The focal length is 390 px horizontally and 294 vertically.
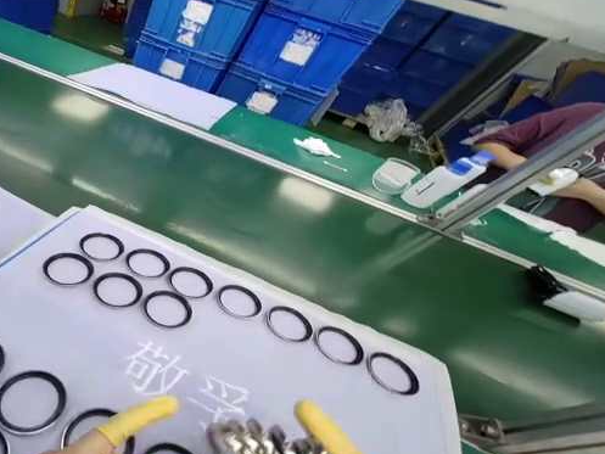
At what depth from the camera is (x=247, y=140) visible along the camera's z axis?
118.3 centimetres

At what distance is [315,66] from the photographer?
4.921 ft

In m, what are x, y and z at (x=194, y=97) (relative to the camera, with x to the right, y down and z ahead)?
(-0.330, -0.570, 1.217)

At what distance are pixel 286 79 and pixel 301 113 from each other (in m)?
0.217

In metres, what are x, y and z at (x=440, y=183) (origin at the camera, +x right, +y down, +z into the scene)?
(0.332, -0.163, 1.248)

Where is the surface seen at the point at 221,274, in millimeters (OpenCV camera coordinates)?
(-98, 79, 492)

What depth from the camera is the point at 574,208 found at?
6.018 feet

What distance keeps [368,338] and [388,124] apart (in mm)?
4204

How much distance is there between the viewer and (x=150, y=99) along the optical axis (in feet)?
3.552

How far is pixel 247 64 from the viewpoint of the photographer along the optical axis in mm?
1504

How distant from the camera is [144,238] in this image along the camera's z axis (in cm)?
46.7

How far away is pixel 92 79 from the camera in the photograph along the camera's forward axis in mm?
1035

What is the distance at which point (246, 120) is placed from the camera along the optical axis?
1.364 metres

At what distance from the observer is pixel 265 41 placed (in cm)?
143.4

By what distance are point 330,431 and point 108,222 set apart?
1.143ft
